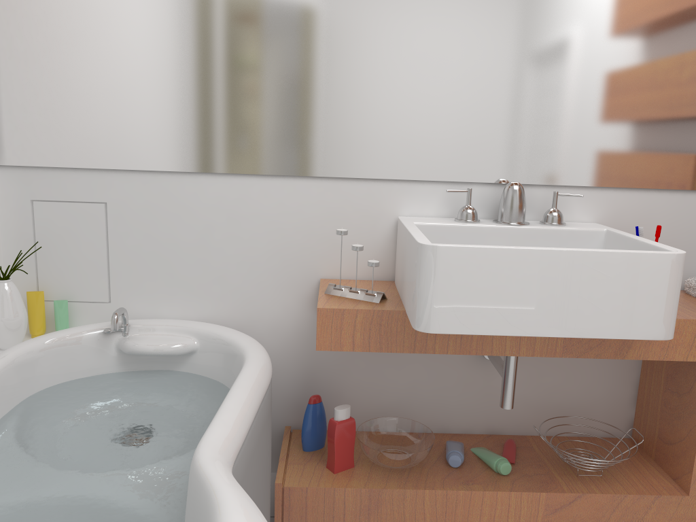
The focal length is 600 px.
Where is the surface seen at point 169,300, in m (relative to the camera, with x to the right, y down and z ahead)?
(-0.59, 0.13, 2.00)

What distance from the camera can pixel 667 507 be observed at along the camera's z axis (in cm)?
178

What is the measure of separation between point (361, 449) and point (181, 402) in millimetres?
572

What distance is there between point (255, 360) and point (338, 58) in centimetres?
94

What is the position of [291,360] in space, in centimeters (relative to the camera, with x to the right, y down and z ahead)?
(-19, 34, 205)

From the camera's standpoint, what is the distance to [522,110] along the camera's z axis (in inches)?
74.4

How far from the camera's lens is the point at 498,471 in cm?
185

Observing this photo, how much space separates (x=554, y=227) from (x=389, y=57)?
0.73 m

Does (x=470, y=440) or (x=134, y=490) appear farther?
(x=470, y=440)

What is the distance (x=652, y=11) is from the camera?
1.84 metres

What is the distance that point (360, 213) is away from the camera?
1954mm

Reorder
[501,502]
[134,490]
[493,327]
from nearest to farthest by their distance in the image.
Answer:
[134,490] < [493,327] < [501,502]

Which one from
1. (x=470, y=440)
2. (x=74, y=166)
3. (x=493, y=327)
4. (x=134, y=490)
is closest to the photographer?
(x=134, y=490)

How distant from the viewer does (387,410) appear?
82.3 inches

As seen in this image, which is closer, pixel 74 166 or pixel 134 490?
pixel 134 490

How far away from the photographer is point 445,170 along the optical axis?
192 cm

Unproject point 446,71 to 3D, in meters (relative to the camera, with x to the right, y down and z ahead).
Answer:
(0.30, -0.59, 1.86)

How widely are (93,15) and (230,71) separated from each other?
0.44 metres

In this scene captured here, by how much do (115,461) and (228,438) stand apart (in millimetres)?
327

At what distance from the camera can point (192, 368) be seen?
1883 millimetres

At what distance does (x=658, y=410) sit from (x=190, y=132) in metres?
1.74

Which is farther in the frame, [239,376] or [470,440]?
[470,440]

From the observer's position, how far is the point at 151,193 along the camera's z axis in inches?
76.0
